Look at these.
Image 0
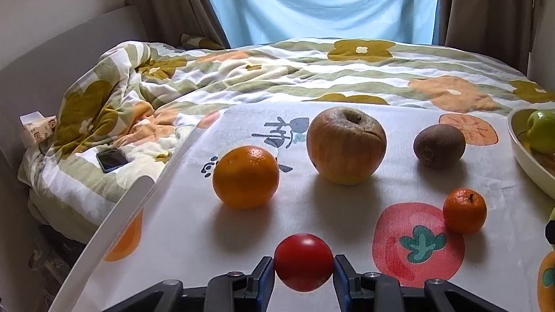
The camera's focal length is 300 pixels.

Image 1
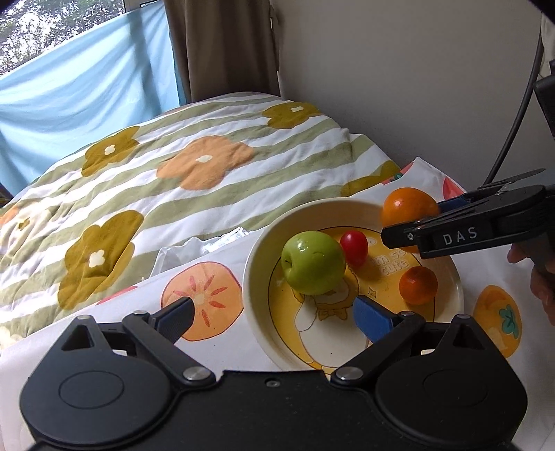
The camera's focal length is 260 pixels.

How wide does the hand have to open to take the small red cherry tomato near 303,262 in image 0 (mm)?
My estimate is 30 mm.

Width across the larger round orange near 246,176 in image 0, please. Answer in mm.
I'd estimate 59 mm.

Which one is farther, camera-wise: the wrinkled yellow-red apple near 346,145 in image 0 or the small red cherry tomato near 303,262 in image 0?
Farther: the wrinkled yellow-red apple

